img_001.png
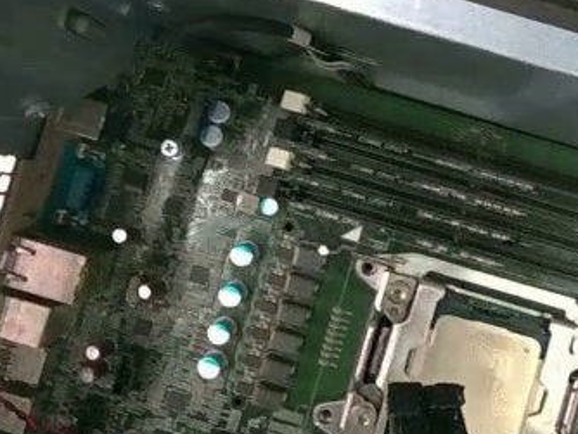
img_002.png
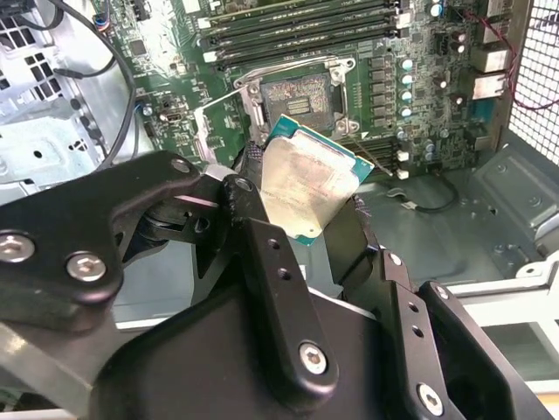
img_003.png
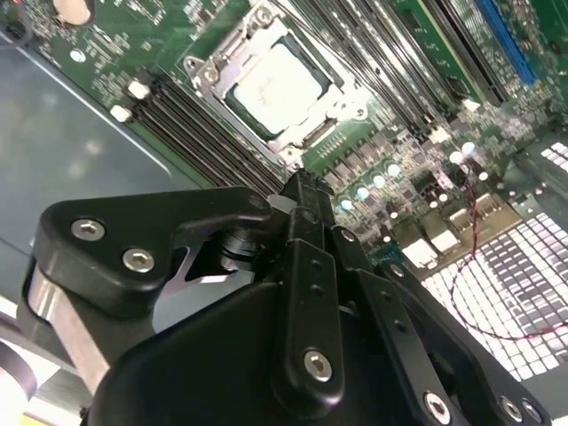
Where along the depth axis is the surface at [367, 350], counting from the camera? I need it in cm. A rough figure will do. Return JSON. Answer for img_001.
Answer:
{"value_cm": 25}
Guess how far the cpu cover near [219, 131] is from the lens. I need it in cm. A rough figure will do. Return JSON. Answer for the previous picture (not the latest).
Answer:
{"value_cm": 32}
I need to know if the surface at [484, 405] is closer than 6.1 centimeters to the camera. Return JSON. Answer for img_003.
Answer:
{"value": false}
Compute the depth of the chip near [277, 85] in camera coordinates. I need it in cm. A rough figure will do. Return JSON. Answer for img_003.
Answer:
{"value_cm": 21}
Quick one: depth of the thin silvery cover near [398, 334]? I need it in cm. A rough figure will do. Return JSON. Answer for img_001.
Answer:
{"value_cm": 25}
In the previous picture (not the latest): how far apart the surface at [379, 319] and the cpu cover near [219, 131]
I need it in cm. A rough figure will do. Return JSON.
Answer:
{"value_cm": 26}
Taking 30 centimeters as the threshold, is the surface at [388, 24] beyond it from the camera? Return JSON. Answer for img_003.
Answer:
{"value": false}
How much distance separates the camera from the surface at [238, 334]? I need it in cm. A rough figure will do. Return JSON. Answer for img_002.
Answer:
{"value_cm": 7}
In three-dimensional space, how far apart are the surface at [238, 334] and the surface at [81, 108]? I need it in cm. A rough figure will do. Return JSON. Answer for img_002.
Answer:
{"value_cm": 34}
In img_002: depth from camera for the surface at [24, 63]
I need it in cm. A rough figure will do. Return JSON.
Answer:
{"value_cm": 27}
